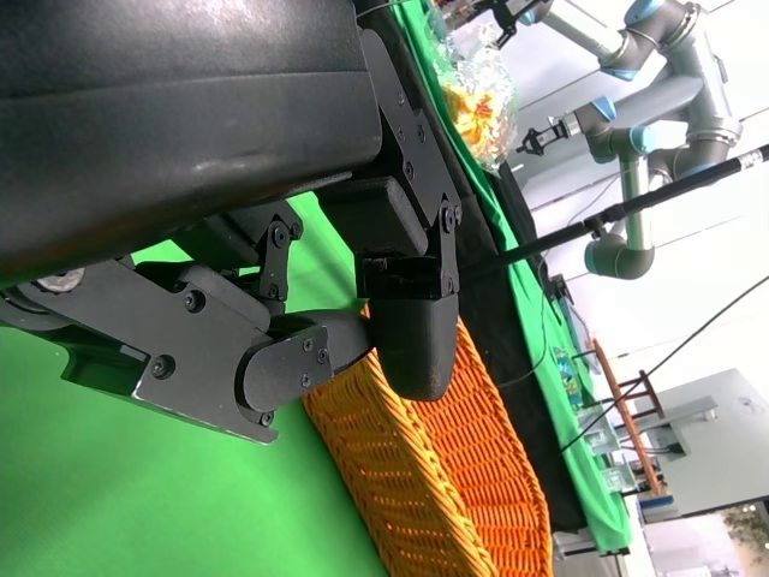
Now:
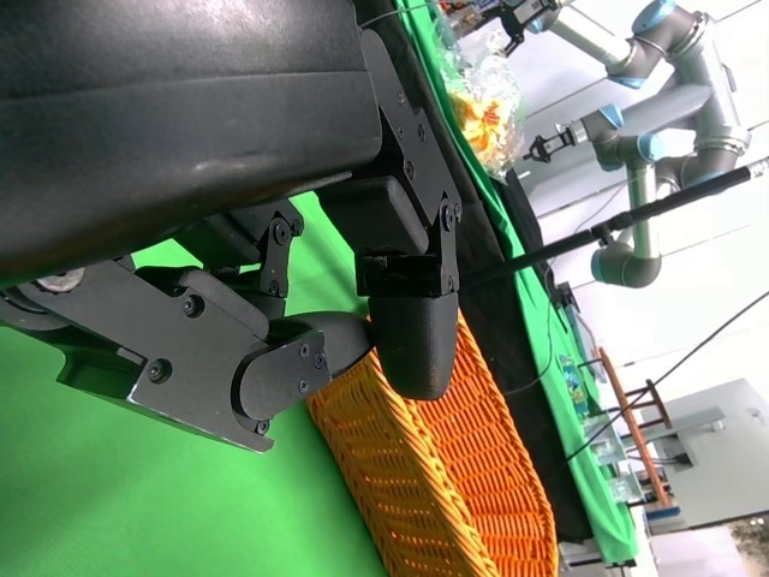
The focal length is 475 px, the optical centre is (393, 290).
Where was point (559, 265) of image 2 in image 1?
[553, 257]
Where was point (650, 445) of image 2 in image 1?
[644, 435]
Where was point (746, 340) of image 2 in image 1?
[738, 330]
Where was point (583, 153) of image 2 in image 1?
[576, 145]
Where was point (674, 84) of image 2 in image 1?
[666, 76]
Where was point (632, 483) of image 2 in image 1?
[626, 473]
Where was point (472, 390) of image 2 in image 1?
[466, 382]
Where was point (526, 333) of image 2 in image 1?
[520, 326]
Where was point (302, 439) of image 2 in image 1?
[297, 434]
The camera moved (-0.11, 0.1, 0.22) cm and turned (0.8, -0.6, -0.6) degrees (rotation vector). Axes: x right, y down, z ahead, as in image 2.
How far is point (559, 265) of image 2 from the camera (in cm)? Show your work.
Match in image 1: (553, 257)
Lens distortion: small
With the camera's turn undone = (553, 257) rotated by (-0.8, 0.6, 0.6) degrees = (559, 265)
Parallax in x = 559 - 559 = 0 px, too small to triangulate
Depth by eye ≈ 203.7 cm
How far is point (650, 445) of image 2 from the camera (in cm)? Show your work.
Match in image 1: (644, 435)
Lens distortion: small
With the camera's turn undone = (644, 435) rotated by (-0.8, 0.6, 0.6) degrees = (650, 446)
Parallax in y = 446 - 445 = 1 px, too small to triangulate
Depth by eye ≈ 150.2 cm
